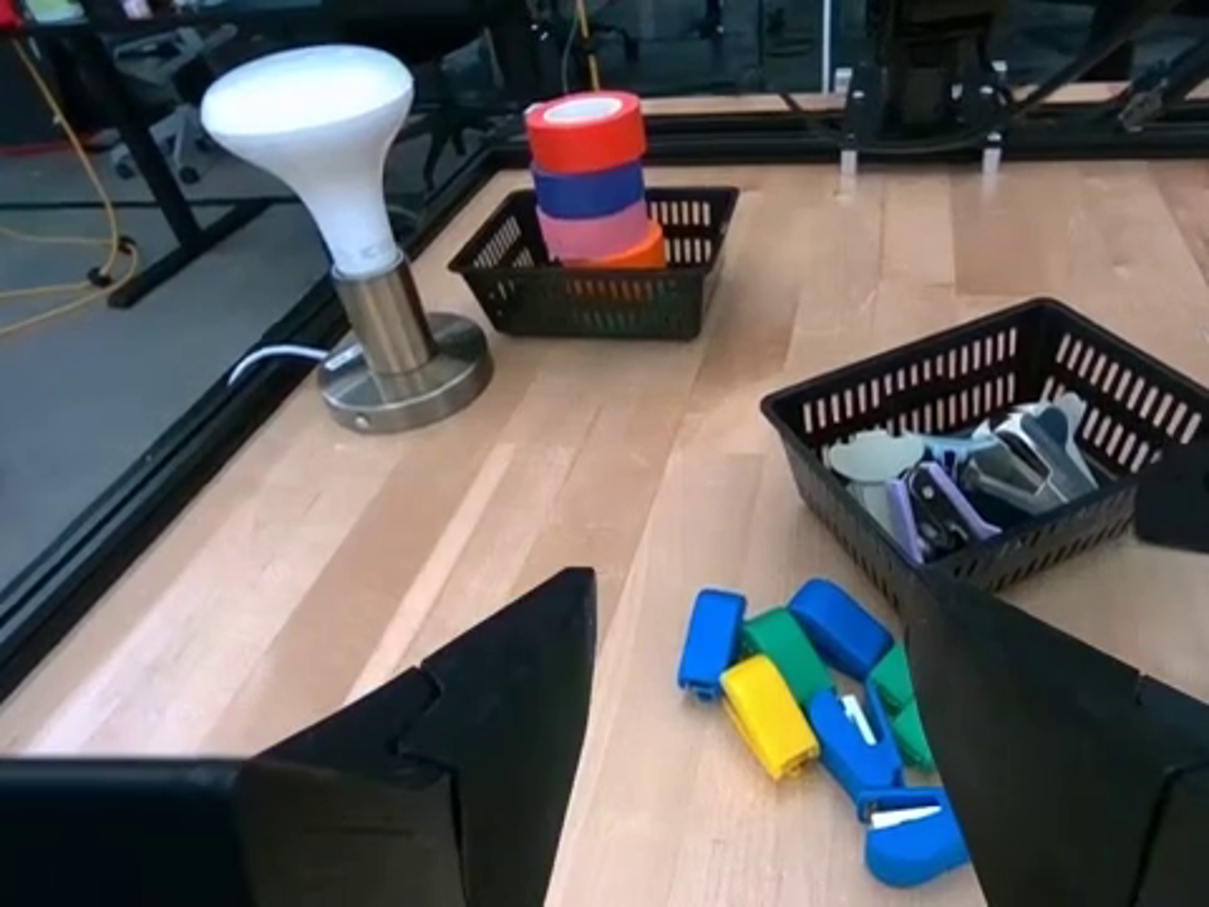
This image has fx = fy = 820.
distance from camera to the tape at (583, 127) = 42.0 centimetres.
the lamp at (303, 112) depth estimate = 35.4 centimetres.
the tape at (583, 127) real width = 5.9 centimetres.
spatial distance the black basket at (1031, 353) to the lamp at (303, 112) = 35.1 centimetres.
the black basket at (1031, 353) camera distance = 39.1 centimetres.
